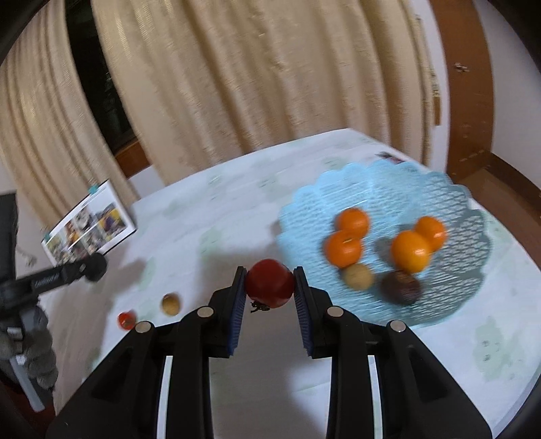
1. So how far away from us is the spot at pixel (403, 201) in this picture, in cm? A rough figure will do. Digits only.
22
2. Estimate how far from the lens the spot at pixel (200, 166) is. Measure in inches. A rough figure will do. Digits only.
28
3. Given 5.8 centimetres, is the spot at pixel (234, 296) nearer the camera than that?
No
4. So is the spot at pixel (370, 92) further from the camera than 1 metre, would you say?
No
